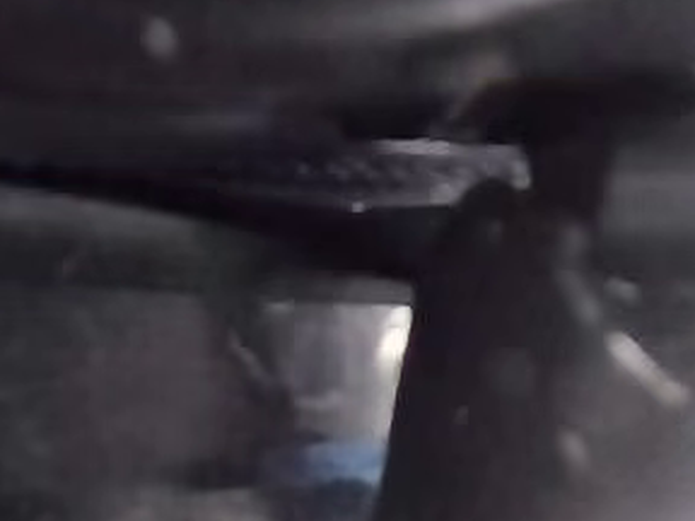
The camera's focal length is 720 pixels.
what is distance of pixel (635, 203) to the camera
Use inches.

2 in

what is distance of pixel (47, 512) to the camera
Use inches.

3 in

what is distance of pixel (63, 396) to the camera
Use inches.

3 in

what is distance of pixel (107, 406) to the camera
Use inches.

3 in

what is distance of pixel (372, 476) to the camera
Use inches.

3 in

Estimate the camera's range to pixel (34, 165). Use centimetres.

6 cm

